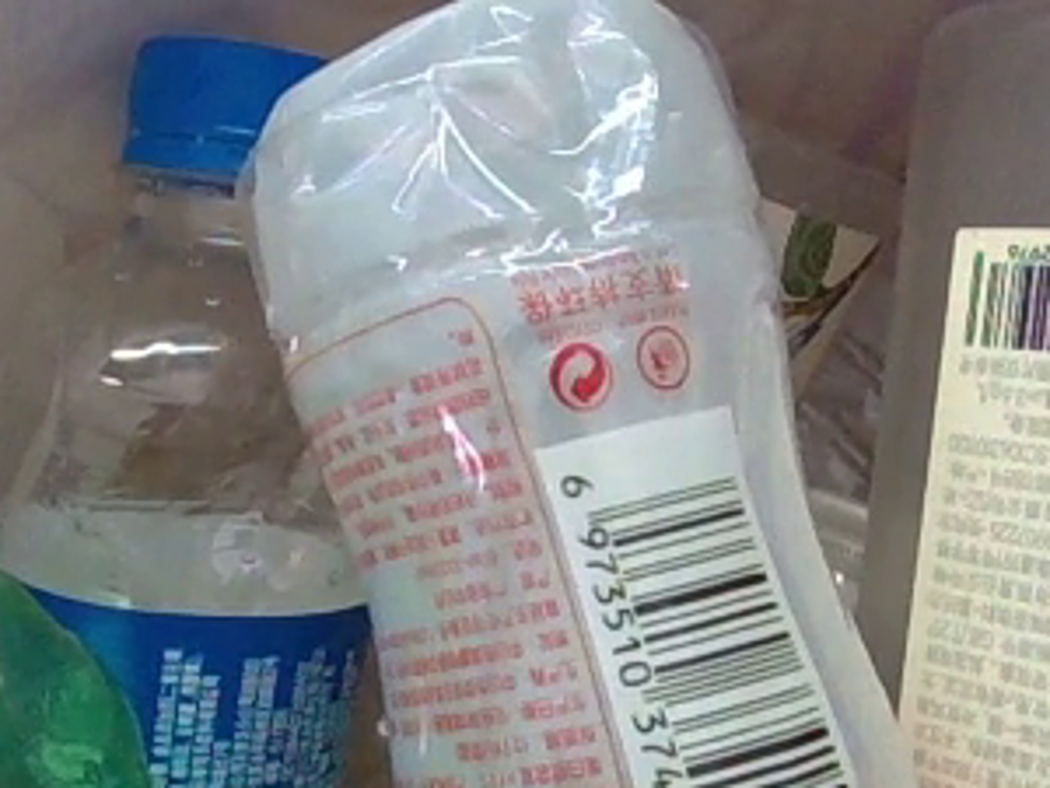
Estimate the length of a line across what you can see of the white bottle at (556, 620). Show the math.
Real size ≈ 4.7 cm
Opposite edges: (378, 669), (817, 550)
Apparent size = √((817 − 378)² + (669 − 550)²) = 455 px
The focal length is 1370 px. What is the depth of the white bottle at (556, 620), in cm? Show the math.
Distance = focal length × real size / apparent size = 1370 × 4.7 / 455 = 14.2 cm
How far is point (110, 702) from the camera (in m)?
0.149
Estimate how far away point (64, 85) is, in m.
0.174
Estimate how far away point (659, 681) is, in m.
0.132
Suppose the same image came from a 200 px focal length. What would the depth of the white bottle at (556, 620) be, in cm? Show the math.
Distance = focal length × real size / apparent size = 200 × 4.7 / 455 = 2.1 cm
